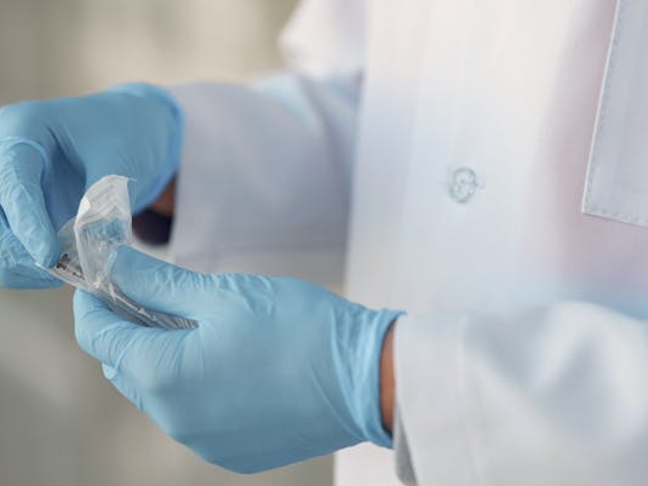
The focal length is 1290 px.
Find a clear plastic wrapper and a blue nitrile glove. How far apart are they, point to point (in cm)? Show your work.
Clear plastic wrapper: at (101, 249), depth ≈ 65.0 cm
Blue nitrile glove: at (241, 361), depth ≈ 62.0 cm
Gap across the image ≈ 9.1 cm
Depth gap = 65.0 − 62.0 = 3.0 cm
Distance = √(gap across the image² + depth gap²) = √(9.1² + 3.0²) = 9.6 cm
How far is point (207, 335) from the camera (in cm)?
62.4
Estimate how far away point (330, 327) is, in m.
0.623
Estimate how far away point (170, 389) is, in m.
0.619
